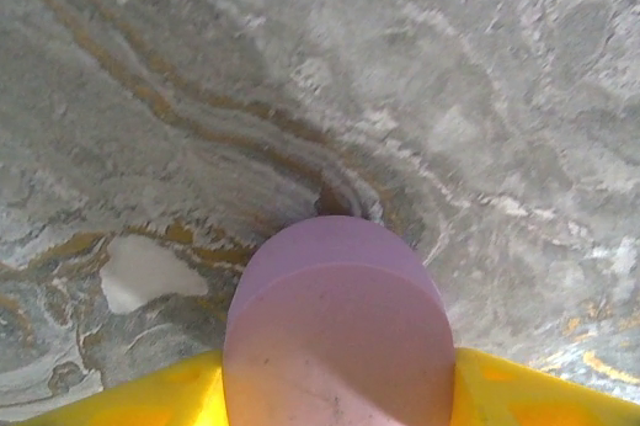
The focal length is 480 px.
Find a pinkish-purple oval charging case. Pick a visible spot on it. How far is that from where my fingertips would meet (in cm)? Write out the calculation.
Where the fingertips would meet: pixel (337, 378), depth ≈ 9.3 cm
Pinkish-purple oval charging case: pixel (340, 342), depth ≈ 7.8 cm
Forward = object depth - fingertip depth = 7.8 - 9.3 = -1.5 cm
Right of the fingertips ≈ 0.0 cm
Down from the fingertips ≈ -1.1 cm
Distance = sqrt(forward^2 + right^2 + down^2) = sqrt((-1.5)^2 + 0.0^2 + (-1.1)^2) = 1.9 cm
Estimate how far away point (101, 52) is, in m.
0.08
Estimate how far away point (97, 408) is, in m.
0.07
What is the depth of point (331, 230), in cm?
8.9
